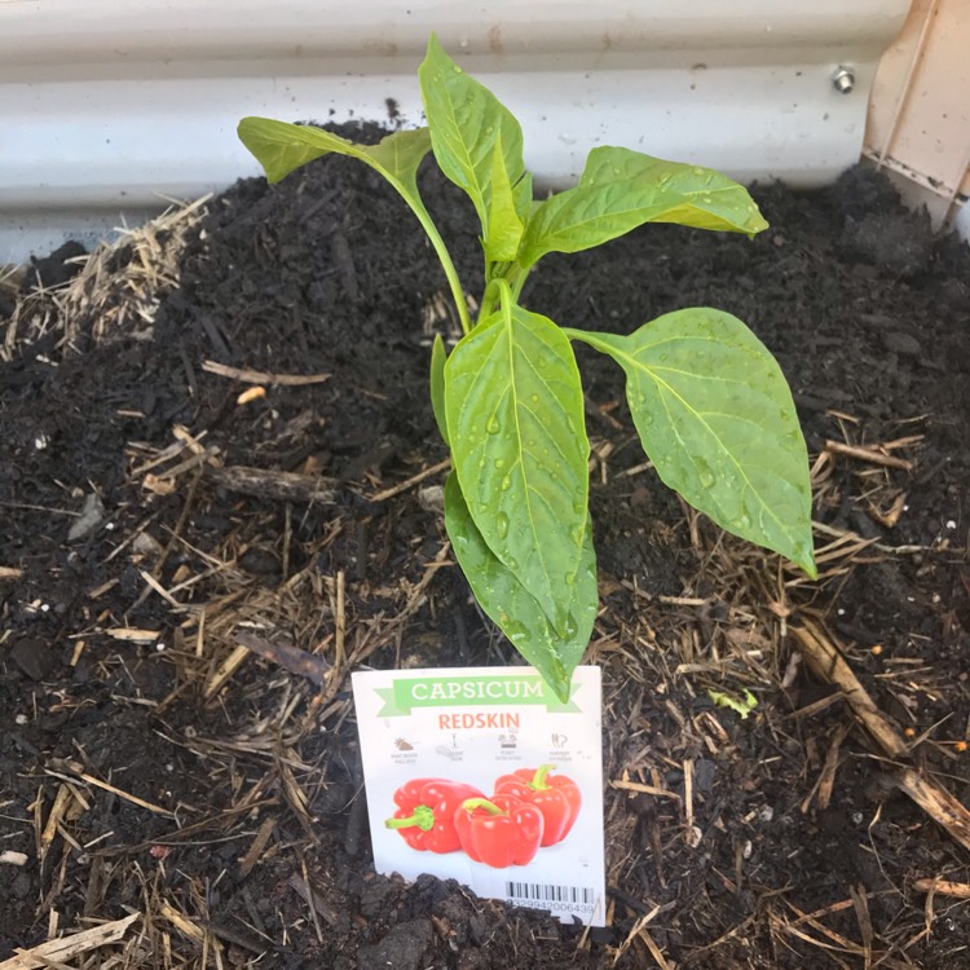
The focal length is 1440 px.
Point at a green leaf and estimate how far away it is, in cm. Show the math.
Position in the image: (523, 448)
Opposite edges: (505, 303), (559, 631)
Size in the image = sqrt((559 - 505)**2 + (631 - 303)**2) = 332 px
Real size ~ 8.1 cm
Distance = focal length * real size / size in the image = 1440 * 8.1 / 332 = 35.1 cm
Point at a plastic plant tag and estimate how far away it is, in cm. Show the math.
Position in the image: (488, 784)
Opposite edges: (358, 673), (604, 882)
Size in the image = sqrt((604 - 358)**2 + (882 - 673)**2) = 323 px
Real size ~ 8.9 cm
Distance = focal length * real size / size in the image = 1440 * 8.9 / 323 = 39.7 cm
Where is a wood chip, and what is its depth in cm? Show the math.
Position in the image: (274, 484)
Opposite edges: (206, 474), (336, 493)
Size in the image = sqrt((336 - 206)**2 + (493 - 474)**2) = 131 px
Real size ~ 4.2 cm
Distance = focal length * real size / size in the image = 1440 * 4.2 / 131 = 46.2 cm
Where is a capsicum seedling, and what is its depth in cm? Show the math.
Position in the image: (539, 383)
Opposite edges: (431, 42), (814, 574)
Size in the image = sqrt((814 - 431)**2 + (574 - 42)**2) = 656 px
Real size ~ 16.5 cm
Distance = focal length * real size / size in the image = 1440 * 16.5 / 656 = 36.2 cm
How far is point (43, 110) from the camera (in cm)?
53.2
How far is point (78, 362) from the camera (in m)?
0.501
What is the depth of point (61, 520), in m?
0.472
